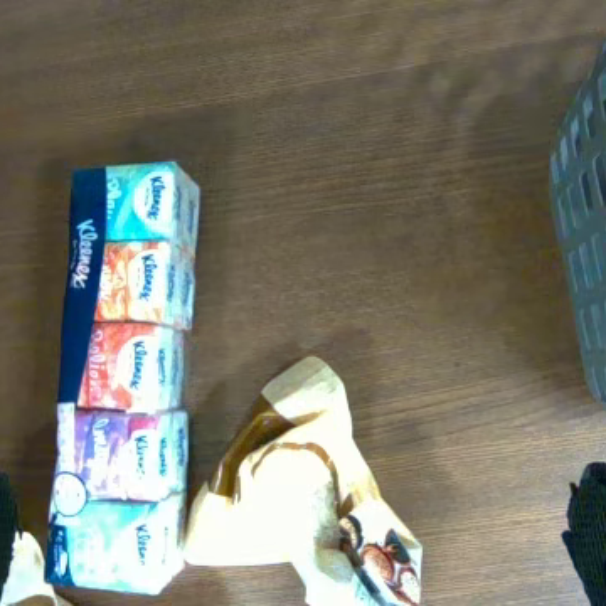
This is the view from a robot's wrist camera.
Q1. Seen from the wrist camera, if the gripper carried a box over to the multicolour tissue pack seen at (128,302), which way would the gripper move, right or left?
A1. left

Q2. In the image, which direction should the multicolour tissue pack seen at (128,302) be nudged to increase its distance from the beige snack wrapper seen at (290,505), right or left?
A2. left

